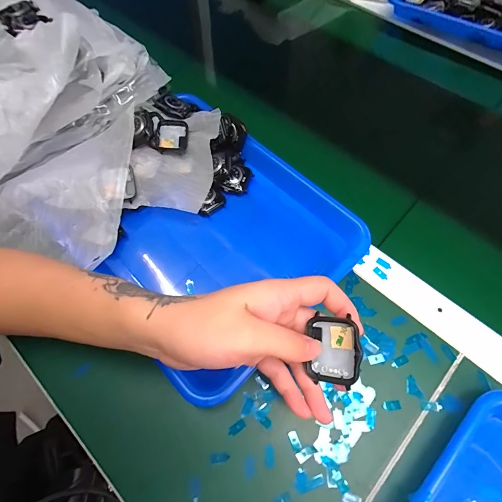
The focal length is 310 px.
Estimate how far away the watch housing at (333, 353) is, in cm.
21.8
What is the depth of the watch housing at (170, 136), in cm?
39.5
